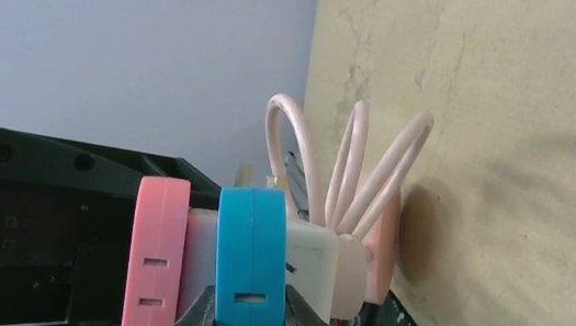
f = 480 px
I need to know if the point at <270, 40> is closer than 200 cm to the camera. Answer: yes
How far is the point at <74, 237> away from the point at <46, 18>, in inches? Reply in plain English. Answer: The point at <74, 237> and the point at <46, 18> sit about 21.3 in from each other.
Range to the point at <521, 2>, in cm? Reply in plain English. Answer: The point at <521, 2> appears at a camera distance of 28.5 cm.
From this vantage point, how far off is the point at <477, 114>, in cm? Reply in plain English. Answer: In this image, the depth of the point at <477, 114> is roughly 31.8 cm.
